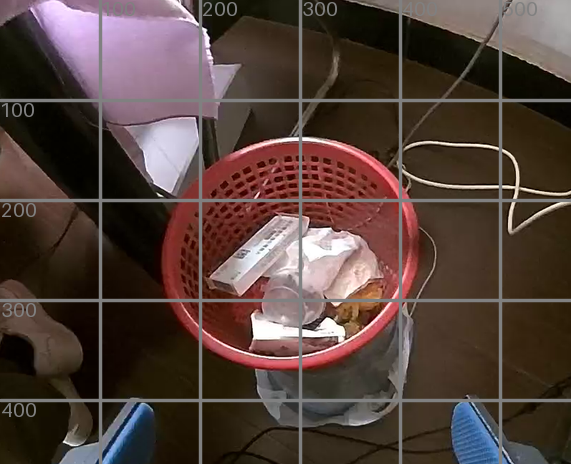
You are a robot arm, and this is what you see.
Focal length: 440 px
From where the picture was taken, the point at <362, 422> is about 22.5 in away.
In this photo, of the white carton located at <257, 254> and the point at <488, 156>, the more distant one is the point at <488, 156>.
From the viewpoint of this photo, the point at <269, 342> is 13.6 in away.
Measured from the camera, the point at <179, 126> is 30.6 in away.
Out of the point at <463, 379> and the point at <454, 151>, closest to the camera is the point at <463, 379>.
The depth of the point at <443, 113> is 35.2 in.
